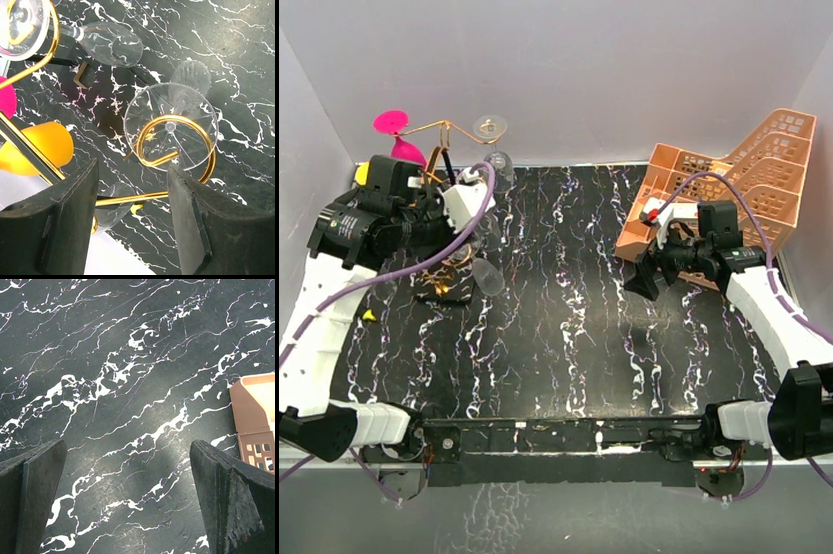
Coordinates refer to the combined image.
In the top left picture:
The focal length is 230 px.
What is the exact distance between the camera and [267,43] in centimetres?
35.4

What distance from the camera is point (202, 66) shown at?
0.395m

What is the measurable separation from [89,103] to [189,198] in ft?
1.372

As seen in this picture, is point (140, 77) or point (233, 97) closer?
point (233, 97)

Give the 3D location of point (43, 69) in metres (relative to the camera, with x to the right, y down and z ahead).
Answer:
(-0.222, -0.162, 0.528)

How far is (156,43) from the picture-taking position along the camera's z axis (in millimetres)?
419

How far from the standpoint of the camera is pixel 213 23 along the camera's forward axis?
1.237 ft

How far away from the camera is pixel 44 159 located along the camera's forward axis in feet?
0.679

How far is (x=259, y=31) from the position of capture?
355 mm

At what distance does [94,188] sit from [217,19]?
36.6cm

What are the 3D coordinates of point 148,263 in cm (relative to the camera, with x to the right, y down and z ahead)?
(2.5, 29.7, 52.6)

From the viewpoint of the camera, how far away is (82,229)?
0.348ft

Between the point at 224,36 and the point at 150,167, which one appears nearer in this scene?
the point at 224,36

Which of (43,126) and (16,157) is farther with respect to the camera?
(43,126)

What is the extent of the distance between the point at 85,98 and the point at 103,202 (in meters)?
0.334

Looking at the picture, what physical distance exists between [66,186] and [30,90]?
0.533m

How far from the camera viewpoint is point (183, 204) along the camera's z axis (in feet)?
0.324
